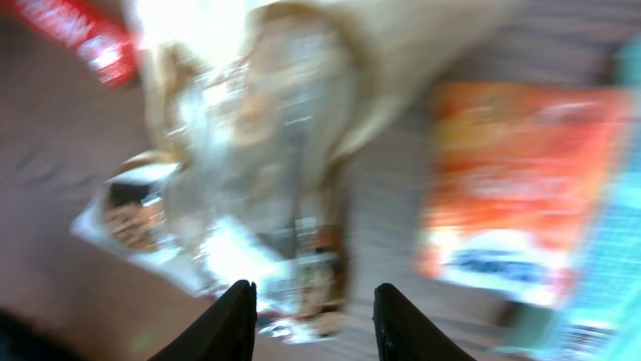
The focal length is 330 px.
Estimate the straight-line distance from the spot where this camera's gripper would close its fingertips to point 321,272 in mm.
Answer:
54

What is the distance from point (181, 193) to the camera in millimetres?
156

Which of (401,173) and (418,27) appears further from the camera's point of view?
(401,173)

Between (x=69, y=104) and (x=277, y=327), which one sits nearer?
(x=277, y=327)

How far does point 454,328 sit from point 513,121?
0.110 meters

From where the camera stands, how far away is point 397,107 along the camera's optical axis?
0.136 metres

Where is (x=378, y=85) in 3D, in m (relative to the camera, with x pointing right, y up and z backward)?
(0.025, 0.039, -0.135)

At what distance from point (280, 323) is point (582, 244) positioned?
129 millimetres

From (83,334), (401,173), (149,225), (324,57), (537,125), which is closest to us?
(537,125)

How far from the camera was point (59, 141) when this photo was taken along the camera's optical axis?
8.64 inches

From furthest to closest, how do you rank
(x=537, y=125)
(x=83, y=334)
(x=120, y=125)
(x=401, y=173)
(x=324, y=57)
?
(x=83, y=334) > (x=120, y=125) > (x=401, y=173) > (x=324, y=57) > (x=537, y=125)

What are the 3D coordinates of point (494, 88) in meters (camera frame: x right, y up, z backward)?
(0.055, 0.028, -0.101)

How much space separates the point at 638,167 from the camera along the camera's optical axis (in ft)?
0.312

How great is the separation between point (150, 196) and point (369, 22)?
0.436 feet

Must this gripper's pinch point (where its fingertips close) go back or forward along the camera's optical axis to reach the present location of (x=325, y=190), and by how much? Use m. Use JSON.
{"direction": "forward", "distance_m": 0.049}

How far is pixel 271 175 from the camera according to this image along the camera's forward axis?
0.441ft

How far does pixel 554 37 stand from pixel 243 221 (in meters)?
0.135

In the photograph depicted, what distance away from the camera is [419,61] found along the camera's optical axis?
0.128m

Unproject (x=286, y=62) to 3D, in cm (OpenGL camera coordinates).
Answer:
(-1.2, 4.4, -12.3)

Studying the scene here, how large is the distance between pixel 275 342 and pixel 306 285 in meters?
0.087

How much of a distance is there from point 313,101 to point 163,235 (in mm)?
106

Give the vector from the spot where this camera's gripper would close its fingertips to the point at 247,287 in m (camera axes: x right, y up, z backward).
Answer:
(-0.019, 0.006, 0.008)

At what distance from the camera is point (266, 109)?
129mm

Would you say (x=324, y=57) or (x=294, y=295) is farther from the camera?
(x=294, y=295)

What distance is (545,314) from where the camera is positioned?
0.402ft

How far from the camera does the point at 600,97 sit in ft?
0.301

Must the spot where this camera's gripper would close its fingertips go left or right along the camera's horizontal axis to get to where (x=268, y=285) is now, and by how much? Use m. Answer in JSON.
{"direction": "left", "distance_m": 0.022}
